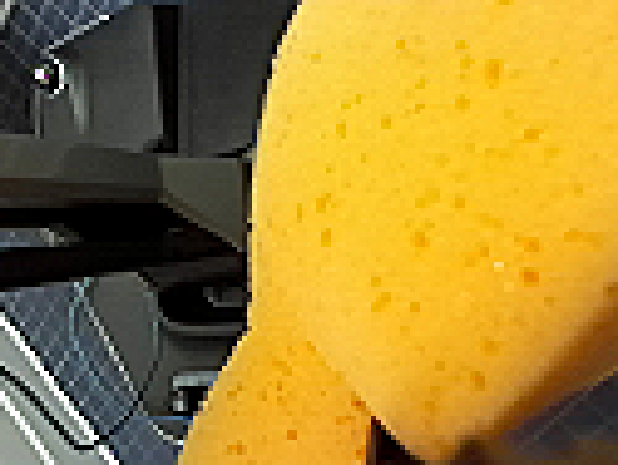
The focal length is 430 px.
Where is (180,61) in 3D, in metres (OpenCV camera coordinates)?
(-0.163, -0.217, 0.563)

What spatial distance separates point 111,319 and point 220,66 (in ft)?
1.103

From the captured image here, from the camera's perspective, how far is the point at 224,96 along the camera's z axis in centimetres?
52.3

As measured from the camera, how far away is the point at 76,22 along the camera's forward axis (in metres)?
0.977

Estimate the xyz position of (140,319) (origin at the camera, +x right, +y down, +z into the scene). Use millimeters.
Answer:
(-198, 103, 526)

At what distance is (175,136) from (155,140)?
25 millimetres

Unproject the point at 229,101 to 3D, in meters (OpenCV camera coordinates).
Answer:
(-0.092, -0.155, 0.519)

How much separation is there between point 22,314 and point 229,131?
2.792 ft

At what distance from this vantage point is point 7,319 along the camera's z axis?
42.69 inches

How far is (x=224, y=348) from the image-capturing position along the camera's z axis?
47.3 centimetres

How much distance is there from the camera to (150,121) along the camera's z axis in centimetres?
53.1

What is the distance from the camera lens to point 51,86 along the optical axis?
59.5 centimetres

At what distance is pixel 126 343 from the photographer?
537 mm

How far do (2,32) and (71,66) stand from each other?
696 millimetres

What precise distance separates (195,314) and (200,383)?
0.076m

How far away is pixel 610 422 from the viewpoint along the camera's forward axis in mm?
606

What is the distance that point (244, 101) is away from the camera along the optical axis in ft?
1.665

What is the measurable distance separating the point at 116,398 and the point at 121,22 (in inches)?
30.27
